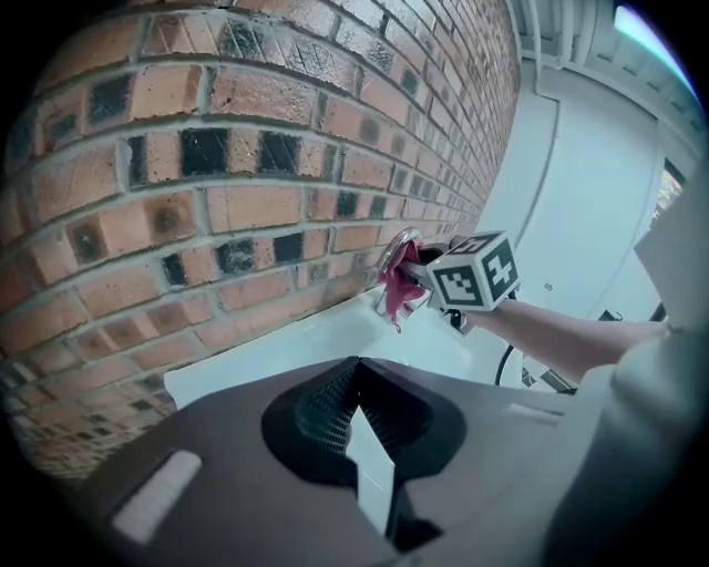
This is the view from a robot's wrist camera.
Operator: Of point column 475, row 320 and point column 381, row 421, which is a longer way from the camera?
Robot: Point column 475, row 320
Operator: Of point column 449, row 342 and point column 383, row 198, which is a longer way from the camera?
Robot: Point column 449, row 342
Operator: Of point column 237, row 332 and point column 428, row 145, which is a longer way from the camera?
Robot: Point column 428, row 145
Operator: Determine whether point column 327, row 270 is located at a distance greater than 30 in from the camera. Write 1 for yes and 0 for no.
Robot: 0
Operator: How far do you reckon point column 383, row 198 is from point column 428, row 145 (inches)? Round it.
Robot: 7 in
